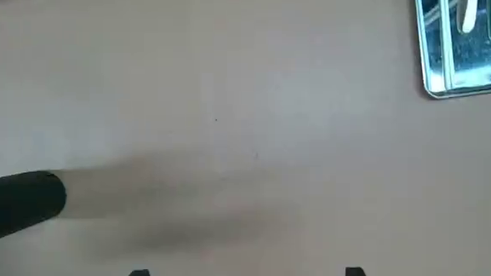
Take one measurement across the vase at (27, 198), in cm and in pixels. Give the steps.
Real size: about 9.0 cm
Opposite edges: (23, 173), (33, 225)
Size in pixels = sqrt((33 - 23)^2 + (225 - 173)^2) = 53 px
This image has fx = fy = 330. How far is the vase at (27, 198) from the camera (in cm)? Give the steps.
Distance from the camera = focal length * real size / size in pixels = 330 * 9.0 / 53 = 56.0 cm
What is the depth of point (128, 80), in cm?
60.1
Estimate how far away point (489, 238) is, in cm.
59.4
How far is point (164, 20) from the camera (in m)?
0.592
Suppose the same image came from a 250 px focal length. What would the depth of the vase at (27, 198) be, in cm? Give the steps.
Distance from the camera = focal length * real size / size in pixels = 250 * 9.0 / 53 = 42.5 cm
